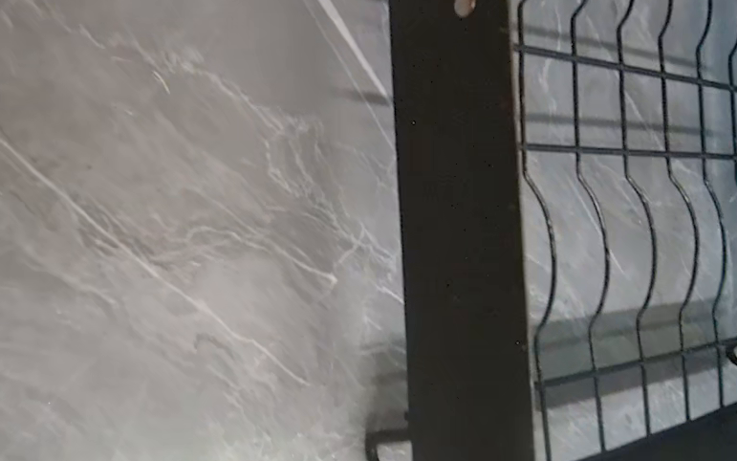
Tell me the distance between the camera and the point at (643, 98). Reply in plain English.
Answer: Its depth is about 37.0 cm.
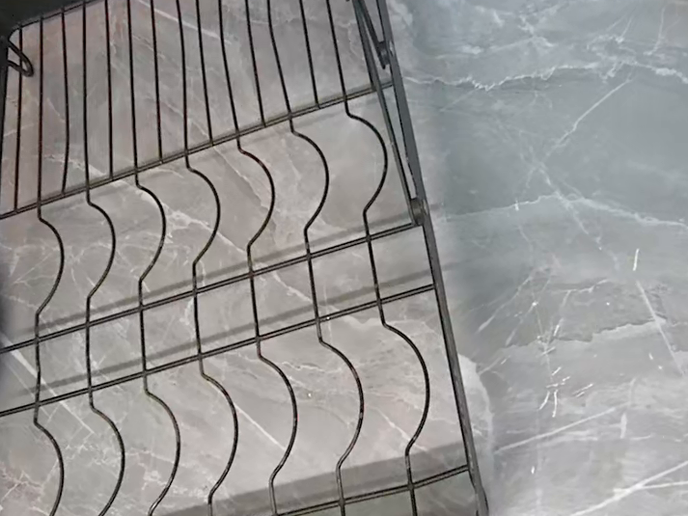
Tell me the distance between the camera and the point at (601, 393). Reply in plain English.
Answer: Its depth is about 31.7 cm.
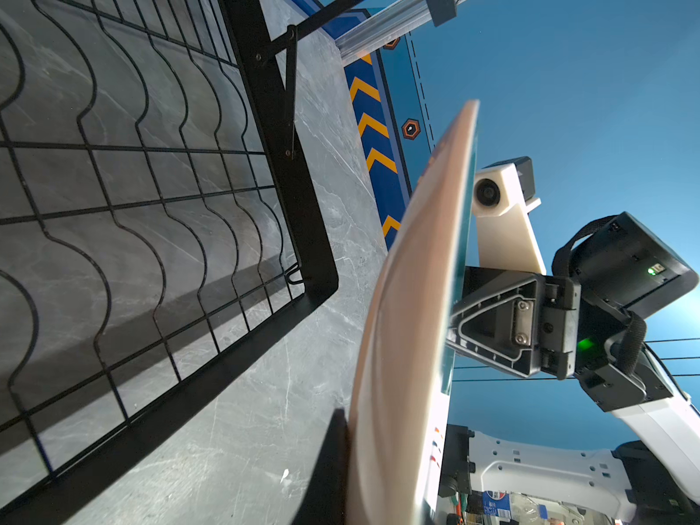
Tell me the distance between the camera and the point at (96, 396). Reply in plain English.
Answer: Its depth is about 19.5 cm.
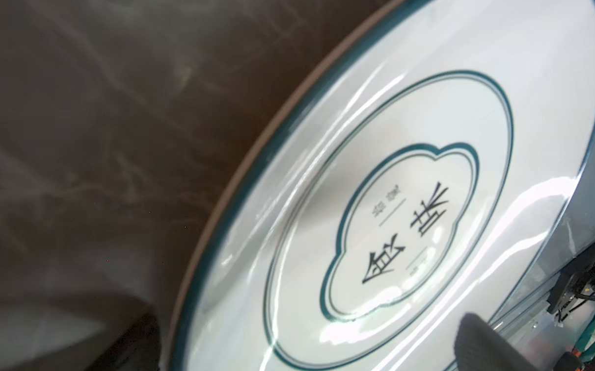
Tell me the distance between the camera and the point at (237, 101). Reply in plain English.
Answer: Its depth is about 8.1 cm.
